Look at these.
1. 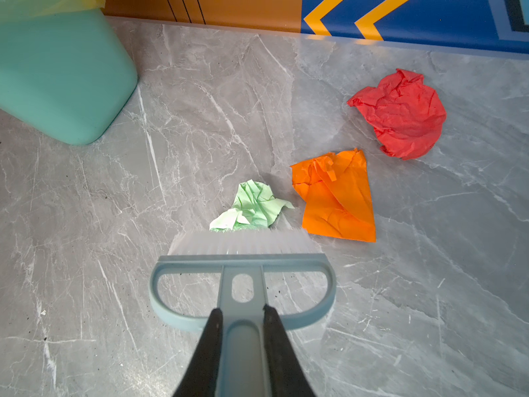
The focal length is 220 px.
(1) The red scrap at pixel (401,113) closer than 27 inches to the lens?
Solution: Yep.
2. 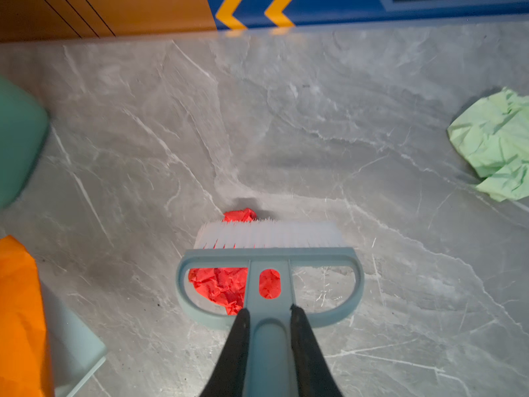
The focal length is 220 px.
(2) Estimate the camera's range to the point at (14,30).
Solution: 16.9 inches.
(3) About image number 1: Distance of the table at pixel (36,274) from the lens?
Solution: 11.4 inches.
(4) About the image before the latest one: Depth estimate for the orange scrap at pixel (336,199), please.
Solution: 10.8 inches.
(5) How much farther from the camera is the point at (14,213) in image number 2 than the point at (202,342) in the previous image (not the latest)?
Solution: 10.7 inches.
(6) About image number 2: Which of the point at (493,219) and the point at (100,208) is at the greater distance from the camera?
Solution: The point at (100,208).
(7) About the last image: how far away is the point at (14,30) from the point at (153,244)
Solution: 20.0 inches.
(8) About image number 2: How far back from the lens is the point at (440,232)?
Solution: 9.8 inches.
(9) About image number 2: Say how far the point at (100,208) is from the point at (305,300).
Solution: 11.7 inches.
